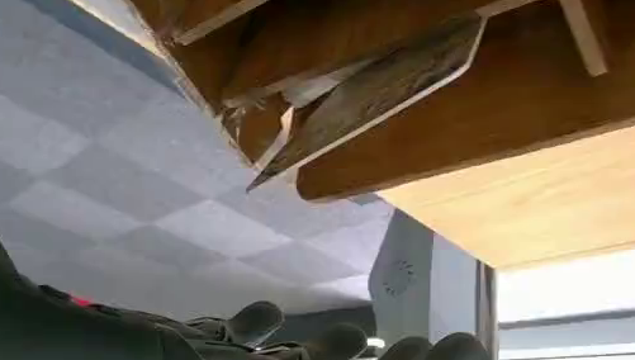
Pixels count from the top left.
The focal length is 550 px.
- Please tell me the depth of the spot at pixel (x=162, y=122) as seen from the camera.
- 1883 mm
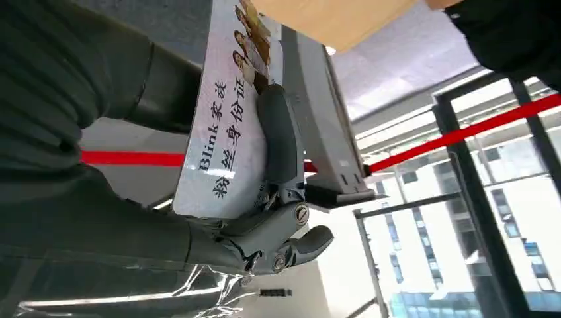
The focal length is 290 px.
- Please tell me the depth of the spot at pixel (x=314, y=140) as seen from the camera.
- 1254 mm
